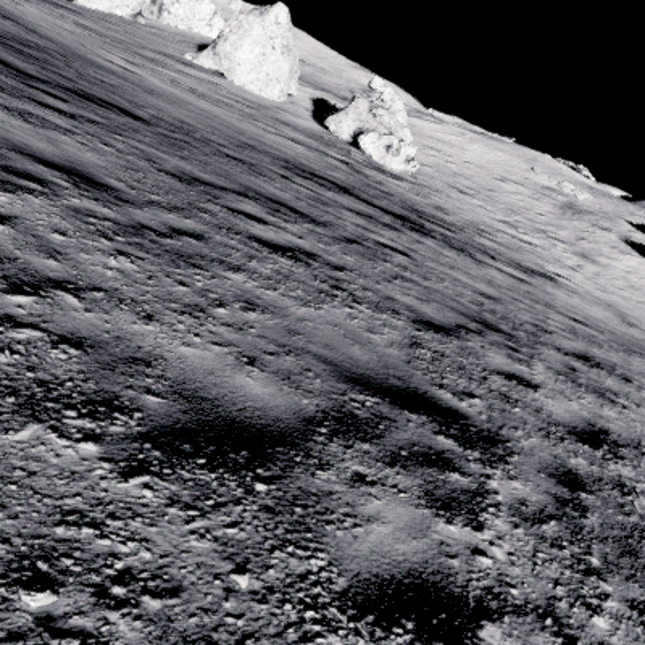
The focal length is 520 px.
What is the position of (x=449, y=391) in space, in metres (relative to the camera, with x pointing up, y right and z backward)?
(-0.60, 1.16, -4.54)

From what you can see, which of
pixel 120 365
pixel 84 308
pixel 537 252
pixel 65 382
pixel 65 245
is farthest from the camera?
pixel 537 252

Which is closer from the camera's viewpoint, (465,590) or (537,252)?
(465,590)

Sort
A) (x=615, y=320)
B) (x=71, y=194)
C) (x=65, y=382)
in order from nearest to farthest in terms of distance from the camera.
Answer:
(x=65, y=382)
(x=71, y=194)
(x=615, y=320)

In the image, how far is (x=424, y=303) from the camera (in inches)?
282

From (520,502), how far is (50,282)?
3206 millimetres

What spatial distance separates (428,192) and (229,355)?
22337 millimetres

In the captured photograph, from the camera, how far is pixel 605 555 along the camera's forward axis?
10.2 feet

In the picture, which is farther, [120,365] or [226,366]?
[226,366]

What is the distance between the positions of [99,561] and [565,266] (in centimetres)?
2666

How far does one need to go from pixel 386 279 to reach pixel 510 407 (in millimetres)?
3078

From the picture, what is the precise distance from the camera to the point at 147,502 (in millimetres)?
2088

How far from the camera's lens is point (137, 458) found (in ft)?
7.46

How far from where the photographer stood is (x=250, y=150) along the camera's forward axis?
44.1 ft

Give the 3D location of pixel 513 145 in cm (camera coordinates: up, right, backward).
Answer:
(1837, 1997, -5071)

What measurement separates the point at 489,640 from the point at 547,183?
46.0 metres

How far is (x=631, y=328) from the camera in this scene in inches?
660

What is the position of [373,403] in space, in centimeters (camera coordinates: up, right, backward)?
(-57, 38, -366)

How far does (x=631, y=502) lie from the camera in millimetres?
4037

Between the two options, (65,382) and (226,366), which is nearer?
(65,382)

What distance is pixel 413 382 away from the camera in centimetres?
435

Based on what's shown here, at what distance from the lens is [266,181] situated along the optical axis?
1055 cm

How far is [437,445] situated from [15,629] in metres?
2.55
